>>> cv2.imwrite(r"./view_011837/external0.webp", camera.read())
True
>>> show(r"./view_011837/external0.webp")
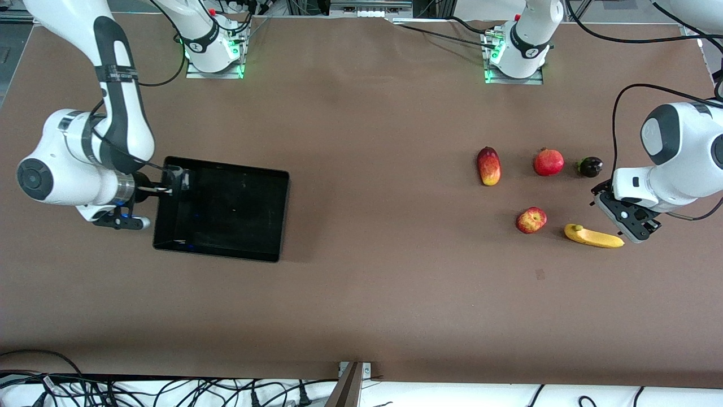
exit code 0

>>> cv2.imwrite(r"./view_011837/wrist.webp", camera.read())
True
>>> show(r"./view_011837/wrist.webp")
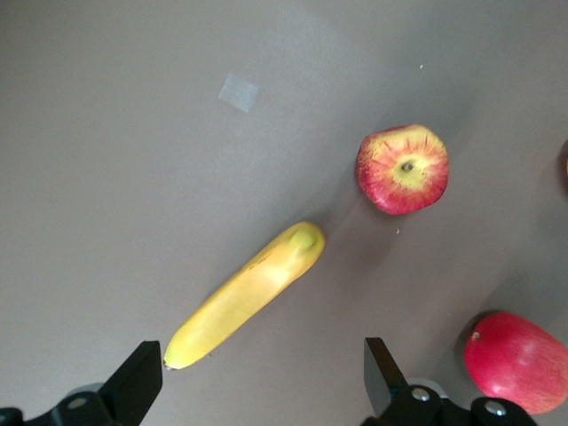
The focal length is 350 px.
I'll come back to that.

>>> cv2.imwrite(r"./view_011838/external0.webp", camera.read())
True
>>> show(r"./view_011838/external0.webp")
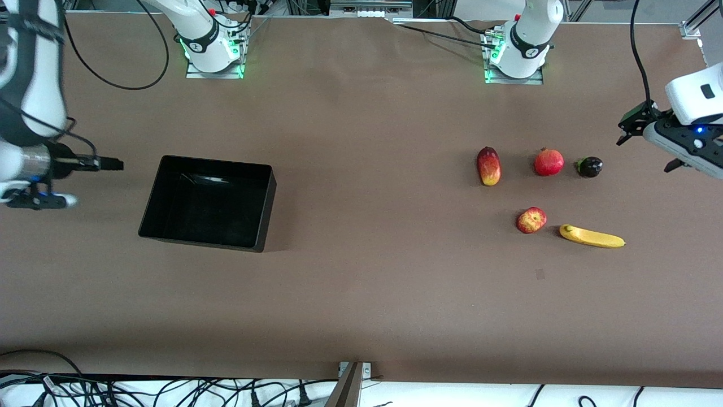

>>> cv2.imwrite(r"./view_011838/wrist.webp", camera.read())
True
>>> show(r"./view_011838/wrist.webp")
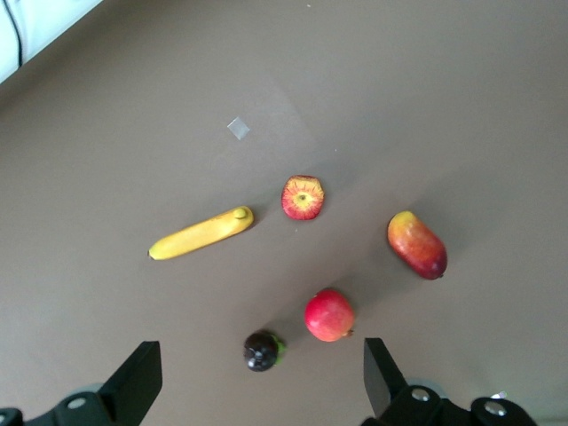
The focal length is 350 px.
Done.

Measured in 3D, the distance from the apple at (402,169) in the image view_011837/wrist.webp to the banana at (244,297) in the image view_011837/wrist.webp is 16cm.
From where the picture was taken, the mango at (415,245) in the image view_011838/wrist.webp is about 53cm away.
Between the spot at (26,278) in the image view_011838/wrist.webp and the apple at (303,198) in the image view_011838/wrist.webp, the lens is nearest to the apple at (303,198) in the image view_011838/wrist.webp.
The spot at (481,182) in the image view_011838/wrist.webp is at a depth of 56cm.
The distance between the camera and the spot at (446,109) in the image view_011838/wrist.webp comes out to 54cm.
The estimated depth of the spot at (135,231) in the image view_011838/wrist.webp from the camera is 58cm.
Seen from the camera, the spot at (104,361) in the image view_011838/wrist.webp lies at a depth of 62cm.
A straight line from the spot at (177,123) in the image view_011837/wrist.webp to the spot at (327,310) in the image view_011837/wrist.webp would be 22cm long.
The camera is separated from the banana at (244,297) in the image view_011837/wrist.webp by 29cm.
